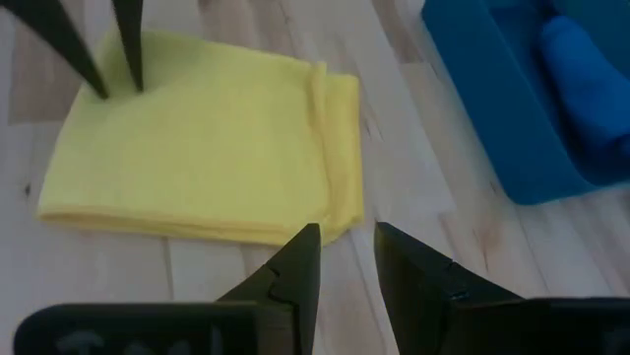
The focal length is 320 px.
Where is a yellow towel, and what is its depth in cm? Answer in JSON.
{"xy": [218, 156], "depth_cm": 21.6}
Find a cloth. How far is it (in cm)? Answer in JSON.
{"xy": [594, 87], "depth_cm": 29.6}
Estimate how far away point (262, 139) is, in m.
0.23
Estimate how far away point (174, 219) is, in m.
0.19
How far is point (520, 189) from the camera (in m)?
0.26
